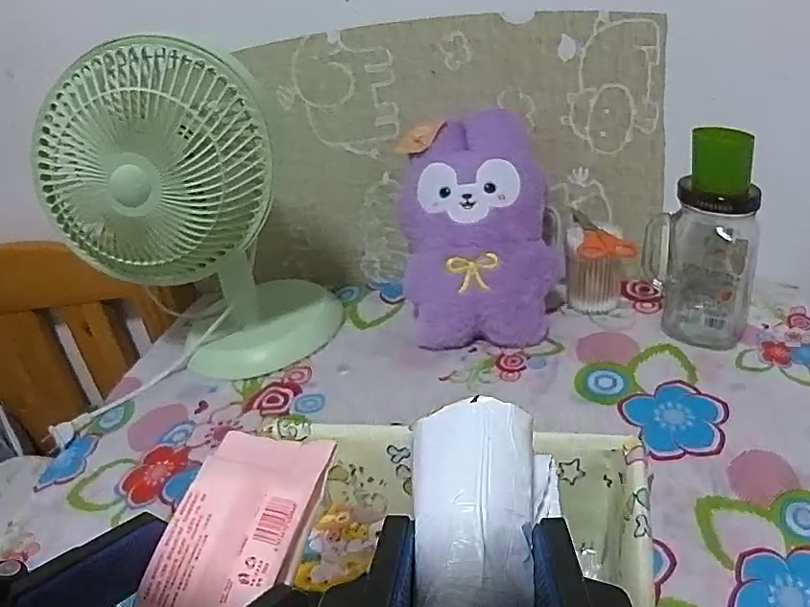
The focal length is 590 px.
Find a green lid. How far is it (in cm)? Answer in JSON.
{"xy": [722, 162], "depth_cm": 40.9}
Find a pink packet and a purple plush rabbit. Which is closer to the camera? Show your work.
Pink packet: pixel (233, 547), depth ≈ 13.4 cm
Purple plush rabbit: pixel (478, 230), depth ≈ 48.7 cm
Depths: 13.4 < 48.7
Closer: pink packet
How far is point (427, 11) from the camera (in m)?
0.48
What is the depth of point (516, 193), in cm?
49.4
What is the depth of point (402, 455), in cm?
29.3
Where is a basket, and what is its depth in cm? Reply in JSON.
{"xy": [627, 489], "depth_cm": 25.3}
